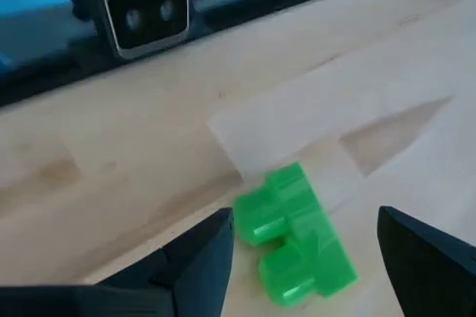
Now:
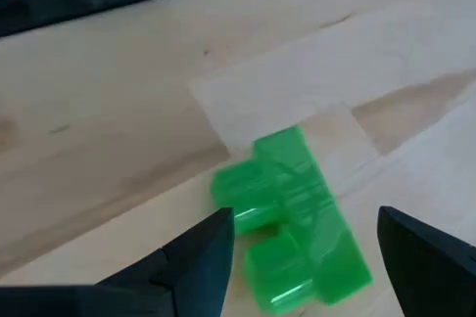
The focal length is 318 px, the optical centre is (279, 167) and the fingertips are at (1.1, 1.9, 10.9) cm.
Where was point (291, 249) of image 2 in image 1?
[295, 255]
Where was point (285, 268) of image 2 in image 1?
[291, 270]
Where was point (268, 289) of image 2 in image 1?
[279, 288]
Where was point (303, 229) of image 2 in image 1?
[303, 239]
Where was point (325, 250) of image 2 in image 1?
[320, 255]
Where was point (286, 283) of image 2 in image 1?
[291, 282]
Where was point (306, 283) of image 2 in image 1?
[306, 281]
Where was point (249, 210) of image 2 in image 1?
[262, 227]
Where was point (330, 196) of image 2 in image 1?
[323, 212]
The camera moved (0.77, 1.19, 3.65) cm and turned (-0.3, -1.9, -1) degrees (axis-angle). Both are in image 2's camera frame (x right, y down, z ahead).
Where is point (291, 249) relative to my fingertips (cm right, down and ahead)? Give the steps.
In image 1: (295, 255)
Lens distortion: small
Corrected for the turn = (295, 255) rotated by (0.3, 1.9, 1) degrees = (304, 254)
Disparity in x = 304 - 291 = 13 px
Pixels from centre = 304 - 279 = 25 px
Depth = (focal length * move right - pixels from centre * move ahead) / disparity = (318 * 0.77 - 25 * 3.65) / 13 = (244.86 - 91.25) / 13 = 153.61 / 13 = 11.8 cm
Right of the camera = (x - centre x) * depth / focal length = (291 - 279) * 11.8 / 318 = 0.4 cm
Down from the camera = (y - centre y) * depth / focal length = (249 - 167) * 11.8 / 318 = 3.0 cm
Offset = (right, down, depth) - fingertips = (0.4, 3.0, 11.8) - (1.1, 1.9, 10.9) = (-0.7, 1.1, 0.9) cm
Would the fingertips close on that exact spot? maybe
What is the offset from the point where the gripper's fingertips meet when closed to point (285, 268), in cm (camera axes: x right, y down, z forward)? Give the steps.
In image 1: (291, 270)
Lens distortion: small
Corrected for the turn = (291, 270) rotated by (0.3, 1.9, 1) degrees = (300, 269)
Disparity in x = 300 - 285 = 15 px
Pixels from centre = 300 - 279 = 21 px
Depth = (focal length * move right - pixels from centre * move ahead) / disparity = (318 * 0.77 - 21 * 3.65) / 15 = (244.86 - 76.65) / 15 = 168.21 / 15 = 11.2 cm
Right of the camera = (x - centre x) * depth / focal length = (285 - 279) * 11.2 / 318 = 0.2 cm
Down from the camera = (y - centre y) * depth / focal length = (268 - 167) * 11.2 / 318 = 3.6 cm
Offset = (right, down, depth) - fingertips = (0.2, 3.6, 11.2) - (1.1, 1.9, 10.9) = (-0.9, 1.7, 0.3) cm
Would the fingertips close on that exact spot? maybe
